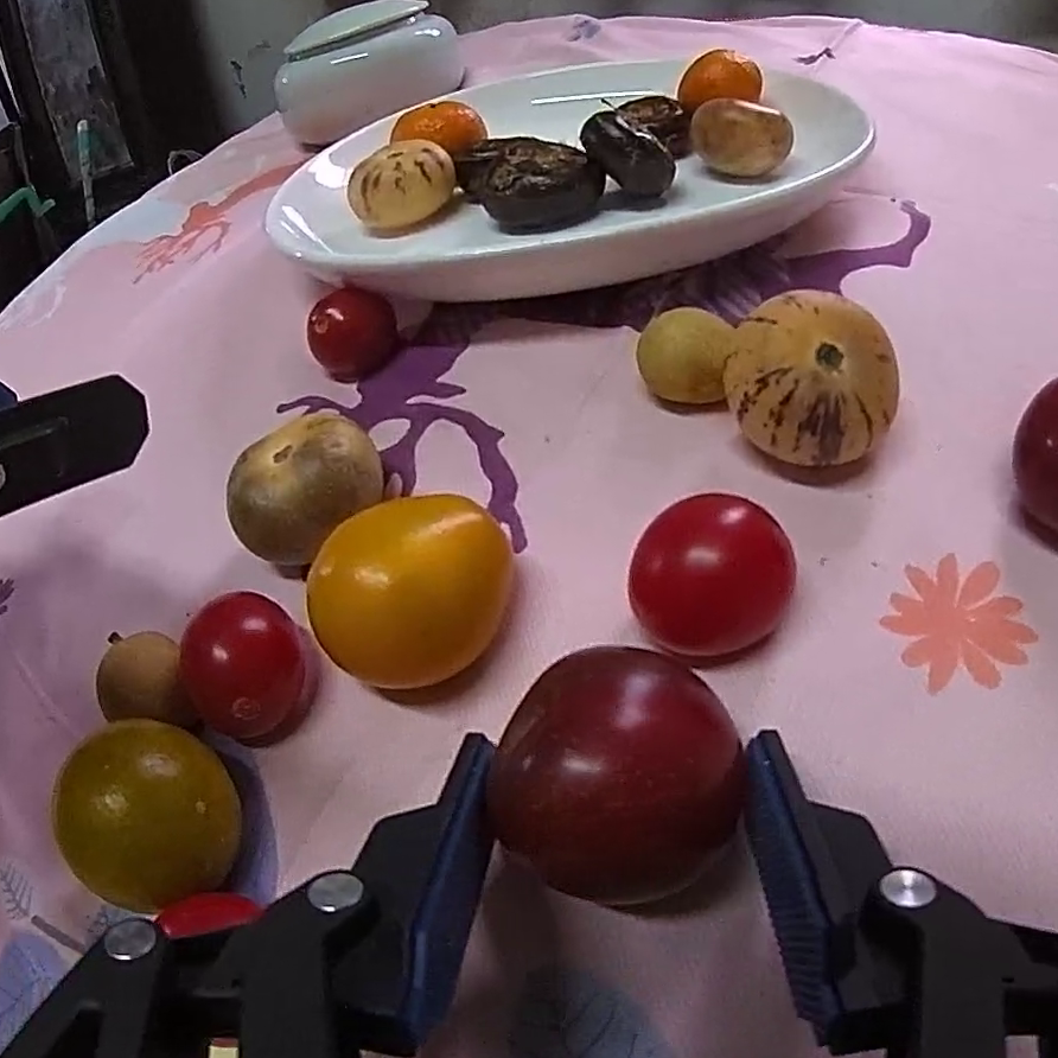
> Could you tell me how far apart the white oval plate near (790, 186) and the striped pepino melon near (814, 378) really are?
roughly 0.085 m
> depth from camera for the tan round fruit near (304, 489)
roughly 0.156 m
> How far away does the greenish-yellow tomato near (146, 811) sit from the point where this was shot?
roughly 0.104 m
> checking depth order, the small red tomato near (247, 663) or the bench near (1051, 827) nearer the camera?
the bench
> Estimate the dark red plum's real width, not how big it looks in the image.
roughly 0.038 m
